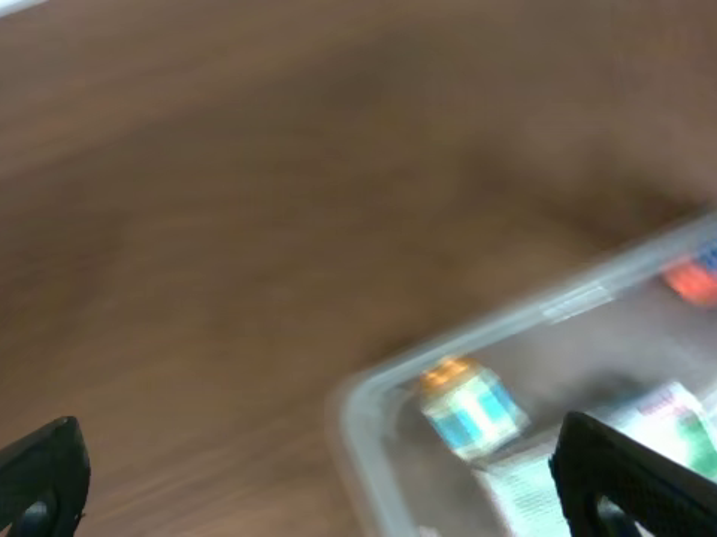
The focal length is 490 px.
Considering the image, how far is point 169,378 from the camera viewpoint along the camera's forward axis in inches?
12.24

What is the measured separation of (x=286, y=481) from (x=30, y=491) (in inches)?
9.51

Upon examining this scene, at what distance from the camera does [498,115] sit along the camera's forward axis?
0.36 metres

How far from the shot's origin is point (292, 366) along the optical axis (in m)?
0.31

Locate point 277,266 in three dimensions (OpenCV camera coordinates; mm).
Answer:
(-56, -1, 330)

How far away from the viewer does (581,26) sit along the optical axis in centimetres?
37.8

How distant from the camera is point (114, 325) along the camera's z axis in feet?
1.05

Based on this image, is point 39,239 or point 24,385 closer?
point 24,385

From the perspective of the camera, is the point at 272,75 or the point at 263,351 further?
the point at 272,75

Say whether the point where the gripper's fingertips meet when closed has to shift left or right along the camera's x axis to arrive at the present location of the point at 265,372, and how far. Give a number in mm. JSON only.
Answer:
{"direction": "left", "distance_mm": 54}

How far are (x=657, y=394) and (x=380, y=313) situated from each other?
16.5cm

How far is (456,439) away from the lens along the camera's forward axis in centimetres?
27.0

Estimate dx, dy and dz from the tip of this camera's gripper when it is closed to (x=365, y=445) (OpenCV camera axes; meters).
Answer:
(0.011, 0.076, 0.206)

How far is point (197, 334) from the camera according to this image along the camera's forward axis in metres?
0.32

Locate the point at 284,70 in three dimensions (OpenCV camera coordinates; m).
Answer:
(-0.057, -0.152, 0.369)

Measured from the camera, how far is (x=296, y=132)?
35.6 cm

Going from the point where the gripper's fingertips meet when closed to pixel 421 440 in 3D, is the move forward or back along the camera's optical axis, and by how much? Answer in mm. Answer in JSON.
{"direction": "forward", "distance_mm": 207}

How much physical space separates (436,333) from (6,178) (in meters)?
0.34

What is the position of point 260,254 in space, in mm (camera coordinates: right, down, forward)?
(-68, -10, 333)

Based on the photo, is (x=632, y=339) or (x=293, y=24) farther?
(x=293, y=24)

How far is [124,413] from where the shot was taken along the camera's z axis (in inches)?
12.00

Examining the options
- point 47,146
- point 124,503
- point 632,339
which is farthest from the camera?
point 47,146

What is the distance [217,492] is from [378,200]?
21.8 cm

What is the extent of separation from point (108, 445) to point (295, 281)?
160mm

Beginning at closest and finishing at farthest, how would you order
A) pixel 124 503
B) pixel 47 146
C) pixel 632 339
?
pixel 124 503 → pixel 632 339 → pixel 47 146

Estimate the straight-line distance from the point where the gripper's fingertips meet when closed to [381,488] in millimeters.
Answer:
224

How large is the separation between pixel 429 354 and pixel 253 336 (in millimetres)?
116
